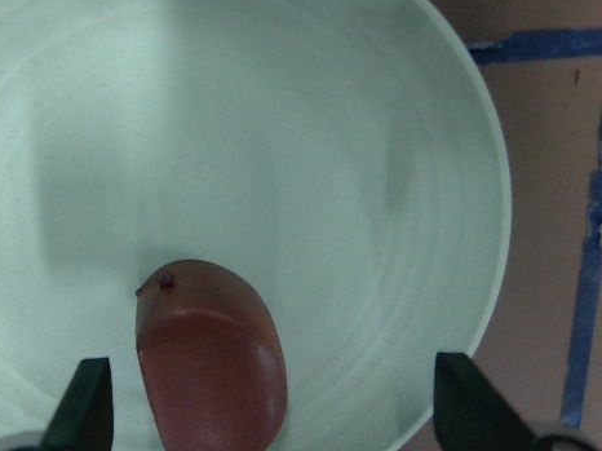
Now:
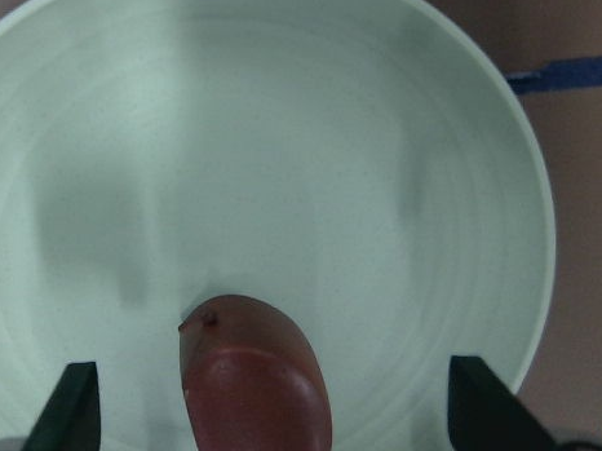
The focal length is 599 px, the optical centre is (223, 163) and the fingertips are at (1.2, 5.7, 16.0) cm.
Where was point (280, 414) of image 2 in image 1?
[236, 378]
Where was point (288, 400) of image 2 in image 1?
[244, 365]
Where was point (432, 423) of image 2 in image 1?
[388, 391]
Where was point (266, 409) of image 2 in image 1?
[221, 372]
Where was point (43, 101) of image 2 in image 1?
out of view
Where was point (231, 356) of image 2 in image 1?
[188, 319]
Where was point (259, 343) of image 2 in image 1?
[216, 307]
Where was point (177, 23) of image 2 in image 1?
out of view
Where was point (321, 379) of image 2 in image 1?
[278, 344]
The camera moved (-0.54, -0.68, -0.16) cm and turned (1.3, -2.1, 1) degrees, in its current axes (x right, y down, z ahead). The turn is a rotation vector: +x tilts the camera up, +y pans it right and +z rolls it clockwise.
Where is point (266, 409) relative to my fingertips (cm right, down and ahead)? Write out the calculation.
In image 1: (221, 372)
Lens distortion: small
Corrected for the turn = (221, 372) rotated by (-1.3, 2.1, -1) degrees = (247, 387)
Shift in y = 387 − 409 = -22 px
Pixels from centre = 387 − 163 = 224 px
Depth = (focal length × move down − pixels from centre × move ahead) / shift = (599 × (-0.68) − 224 × (-0.16)) / (-22) = (-407.32 − (-35.84)) / (-22) = -371.48 / (-22) = 16.9 cm
Right of the camera = (x − centre x) × depth / focal length = (266 − 223) × 16.9 / 599 = 1.2 cm
Down from the camera = (y − centre y) × depth / focal length = (409 − 163) × 16.9 / 599 = 6.9 cm
Offset = (right, down, depth) − fingertips = (1.2, 6.9, 16.9) − (1.2, 5.7, 16.0) = (0.0, 1.2, 0.9) cm
Is that point where the fingertips would close? maybe
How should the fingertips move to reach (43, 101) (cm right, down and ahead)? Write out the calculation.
In image 1: out of view, so can't triangulate
Estimated depth ≈ 17.0 cm
Right of the camera = (x − centre x) × depth / focal length = (43 − 223) × 17.0 / 599 = -5.1 cm
Down from the camera = (y − centre y) × depth / focal length = (101 − 163) × 17.0 / 599 = -1.8 cm
Offset = (right, down, depth) − fingertips = (-5.1, -1.8, 17.0) − (1.2, 5.7, 16.0) = (-6.3, -7.5, 1.0) cm
Is that point where the fingertips would close? no
